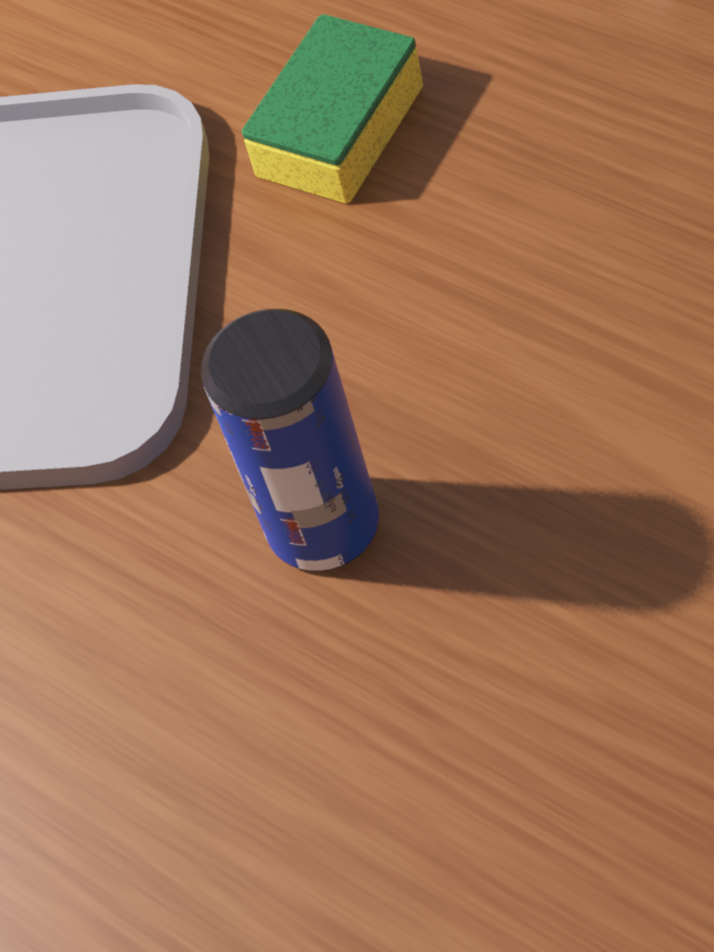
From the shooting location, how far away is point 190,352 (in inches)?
34.47

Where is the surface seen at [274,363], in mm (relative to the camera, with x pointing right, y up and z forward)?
(-32, 44, 699)

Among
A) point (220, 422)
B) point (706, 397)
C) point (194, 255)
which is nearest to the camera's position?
point (220, 422)

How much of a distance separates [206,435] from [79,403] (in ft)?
0.224

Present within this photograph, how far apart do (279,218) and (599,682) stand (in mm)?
308

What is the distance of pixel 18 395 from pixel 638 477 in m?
0.307

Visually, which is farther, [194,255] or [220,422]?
[194,255]

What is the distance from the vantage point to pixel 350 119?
0.893 meters

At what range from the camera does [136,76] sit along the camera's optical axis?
984mm

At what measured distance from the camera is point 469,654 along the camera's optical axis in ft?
2.519

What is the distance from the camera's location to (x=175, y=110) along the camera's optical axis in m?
0.953

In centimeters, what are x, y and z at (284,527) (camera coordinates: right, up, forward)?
(-3.2, -2.2, 76.6)

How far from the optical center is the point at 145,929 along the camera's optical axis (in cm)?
72.6

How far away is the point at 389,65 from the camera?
0.909 m

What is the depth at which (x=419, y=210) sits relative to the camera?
35.51 inches

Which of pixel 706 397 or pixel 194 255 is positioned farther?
pixel 194 255

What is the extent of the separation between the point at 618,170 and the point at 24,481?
33.3 centimetres
